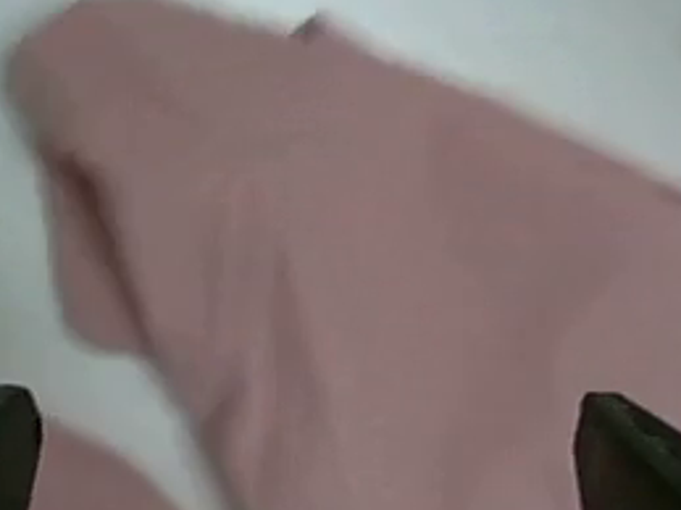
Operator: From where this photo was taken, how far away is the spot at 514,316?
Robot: Approximately 37.3 centimeters.
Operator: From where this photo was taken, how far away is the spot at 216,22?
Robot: Approximately 32.4 centimeters.
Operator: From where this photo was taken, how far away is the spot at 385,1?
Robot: Approximately 34.2 centimeters.
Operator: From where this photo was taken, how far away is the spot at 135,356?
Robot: Approximately 33.1 centimeters.
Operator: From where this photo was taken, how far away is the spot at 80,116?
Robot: Approximately 31.4 centimeters.
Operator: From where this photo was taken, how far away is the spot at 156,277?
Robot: Approximately 32.8 centimeters.
